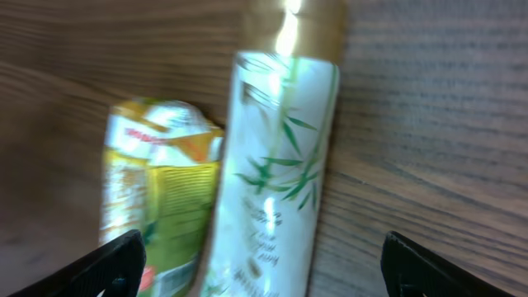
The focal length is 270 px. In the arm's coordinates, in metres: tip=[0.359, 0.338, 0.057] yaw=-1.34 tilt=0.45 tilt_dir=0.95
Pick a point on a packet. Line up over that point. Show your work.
Packet: at (163, 141)
Going straight down, the gripper lands at: (284, 213)
Error right in the image ≈ -0.066 m
Error up in the image ≈ 0.032 m
Image right, in the arm's axes = (cos(yaw), sin(yaw)) = (cos(-1.34), sin(-1.34)) = (0.229, -0.973)
Image up, in the arm's axes = (-sin(yaw), cos(yaw)) = (0.973, 0.229)
Move = error right · image right + error up · image up = -0.066 · (0.229, -0.973) + 0.032 · (0.973, 0.229) = (0.016, 0.072) m
Target = tip + move = (0.359, 0.338) + (0.016, 0.072) = (0.375, 0.410) m
Length of the move = √(0.016² + 0.072²) = 0.074 m
Lined up to begin with (within 0.02 m)? 0.074 ≥ 0.02, so no
